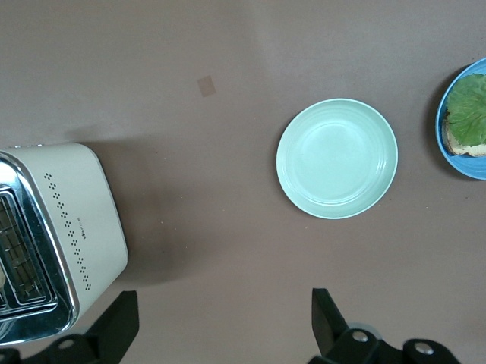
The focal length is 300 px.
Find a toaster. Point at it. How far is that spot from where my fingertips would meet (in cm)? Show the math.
Where the fingertips would meet: at (226, 296), depth ≈ 16.4 cm
Toaster: at (63, 246), depth ≈ 36.8 cm
Ahead = object depth − fingertip depth = 36.8 − 16.4 = 20.4 cm
Right of the fingertips ≈ -21.9 cm
Down from the fingertips ≈ 1.6 cm
Distance = √(ahead² + right² + down²) = √(20.4² + (-21.9)² + 1.6²) = 30.0 cm
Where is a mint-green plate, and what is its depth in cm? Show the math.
Pixel: (338, 151)
Edges: (276, 158), (397, 158)
Size in the image = 397 − 276 = 121 px
True size ≈ 20.0 cm
Distance = focal length × true size / size in the image = 300 × 20.0 / 121 = 49.6 cm
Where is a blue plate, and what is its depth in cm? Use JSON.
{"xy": [469, 166], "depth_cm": 49.2}
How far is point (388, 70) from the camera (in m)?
0.475
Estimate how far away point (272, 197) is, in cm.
52.1
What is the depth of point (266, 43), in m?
0.470
